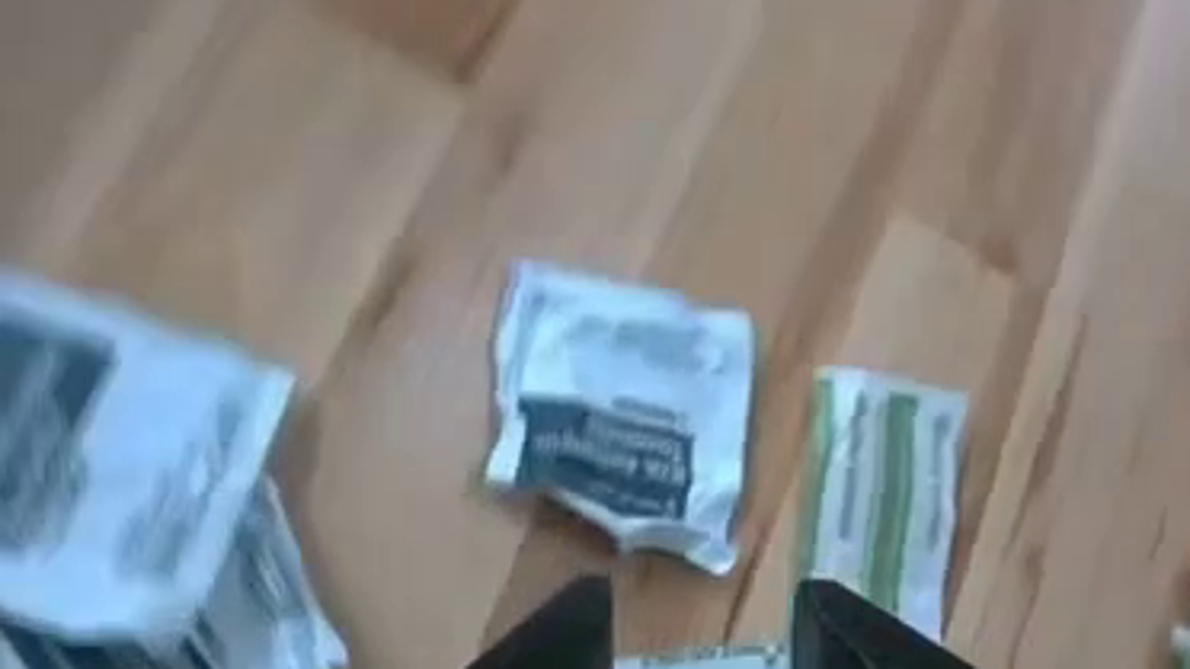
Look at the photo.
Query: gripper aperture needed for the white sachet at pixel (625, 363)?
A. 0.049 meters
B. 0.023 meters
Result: A
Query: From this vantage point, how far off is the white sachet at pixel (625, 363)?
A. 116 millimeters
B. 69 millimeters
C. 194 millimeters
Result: C
